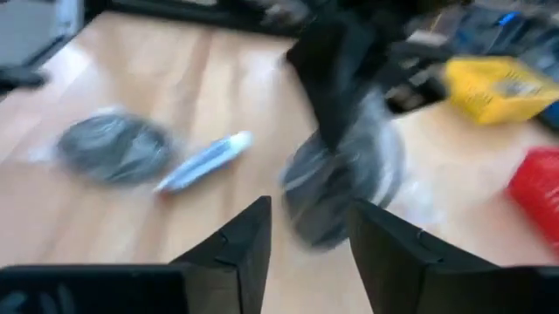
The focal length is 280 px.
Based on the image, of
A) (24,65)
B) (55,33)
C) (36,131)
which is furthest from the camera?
(55,33)

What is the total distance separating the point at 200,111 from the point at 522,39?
11.233 ft

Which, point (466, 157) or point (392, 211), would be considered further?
point (466, 157)

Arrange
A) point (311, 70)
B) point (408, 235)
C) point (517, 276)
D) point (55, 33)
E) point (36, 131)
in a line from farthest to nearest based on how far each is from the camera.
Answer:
1. point (55, 33)
2. point (36, 131)
3. point (311, 70)
4. point (408, 235)
5. point (517, 276)

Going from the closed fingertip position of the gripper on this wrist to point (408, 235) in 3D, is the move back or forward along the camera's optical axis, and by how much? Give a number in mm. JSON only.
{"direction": "back", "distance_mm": 38}

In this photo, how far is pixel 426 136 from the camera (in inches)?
14.54

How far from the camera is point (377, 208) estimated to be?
0.092 m

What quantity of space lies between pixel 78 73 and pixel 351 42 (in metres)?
0.319

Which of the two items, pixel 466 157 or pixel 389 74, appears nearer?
pixel 389 74

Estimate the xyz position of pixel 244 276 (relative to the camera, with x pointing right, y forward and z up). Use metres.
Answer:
(-0.008, 0.062, -0.026)

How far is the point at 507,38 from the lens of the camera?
96.38 inches

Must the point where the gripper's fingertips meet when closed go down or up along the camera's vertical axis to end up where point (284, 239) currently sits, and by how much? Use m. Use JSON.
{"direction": "down", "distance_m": 0.044}

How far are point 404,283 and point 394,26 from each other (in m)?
0.167

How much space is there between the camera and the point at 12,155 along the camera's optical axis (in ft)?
0.751

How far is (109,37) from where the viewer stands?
0.396 m

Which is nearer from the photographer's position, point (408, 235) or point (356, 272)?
point (408, 235)

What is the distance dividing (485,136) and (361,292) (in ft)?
1.081

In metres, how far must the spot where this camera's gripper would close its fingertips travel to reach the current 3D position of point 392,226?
0.038

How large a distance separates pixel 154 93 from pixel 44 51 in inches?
6.03

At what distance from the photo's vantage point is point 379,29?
0.585 feet

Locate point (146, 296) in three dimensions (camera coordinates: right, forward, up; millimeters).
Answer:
(-17, 36, -18)

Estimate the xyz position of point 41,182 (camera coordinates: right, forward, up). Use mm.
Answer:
(-184, 216, -18)

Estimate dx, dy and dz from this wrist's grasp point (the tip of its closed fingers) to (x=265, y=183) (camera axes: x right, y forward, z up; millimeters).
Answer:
(-24, 151, -4)

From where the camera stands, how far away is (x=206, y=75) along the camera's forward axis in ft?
1.230

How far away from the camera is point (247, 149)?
0.288 meters

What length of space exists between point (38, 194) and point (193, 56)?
10.52 inches

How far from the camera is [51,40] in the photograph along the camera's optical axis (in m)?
0.361
